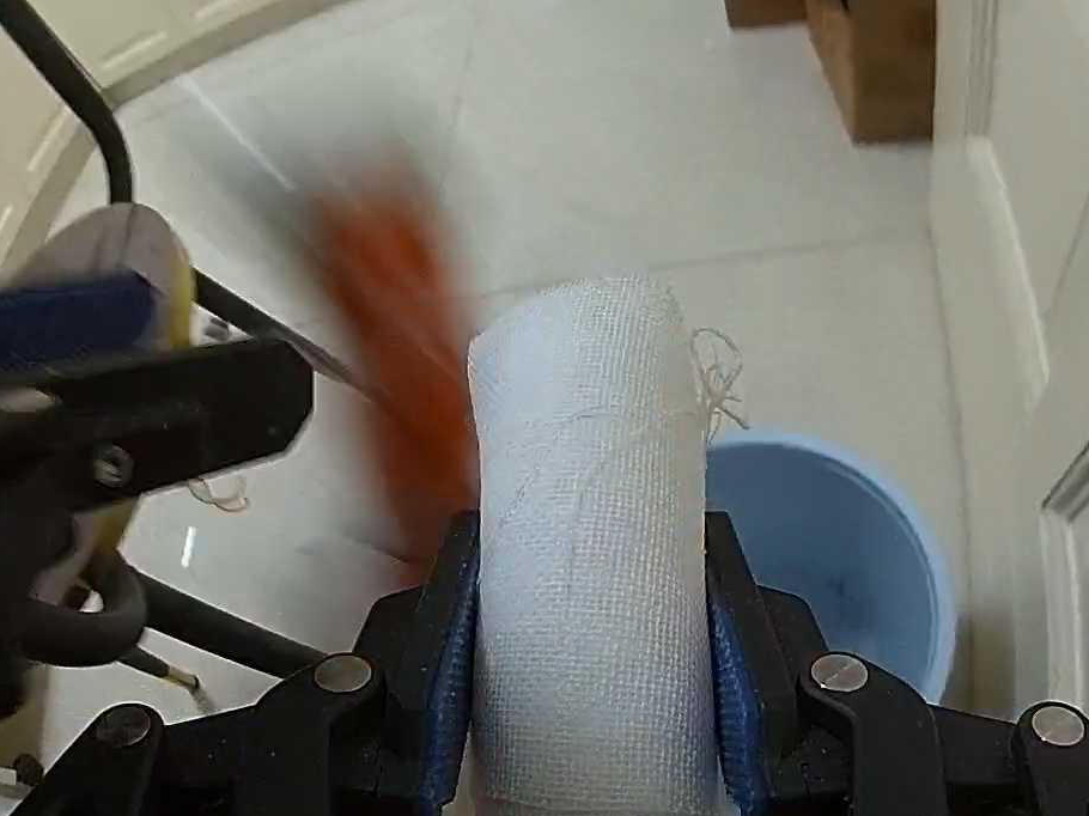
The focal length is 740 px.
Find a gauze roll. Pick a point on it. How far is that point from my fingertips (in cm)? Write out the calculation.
Where the fingertips would meet: at (592, 555), depth ≈ 12.9 cm
Gauze roll: at (594, 726), depth ≈ 8.1 cm
Ahead = object depth − fingertip depth = 8.1 − 12.9 = -4.8 cm
Right of the fingertips ≈ 0.0 cm
Down from the fingertips ≈ 0.9 cm
Total distance = √(ahead² + right² + down²) = √((-4.8)² + 0.0² + 0.9²) = 4.9 cm
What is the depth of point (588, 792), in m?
0.079
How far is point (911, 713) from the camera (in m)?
0.068
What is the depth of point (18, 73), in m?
1.419
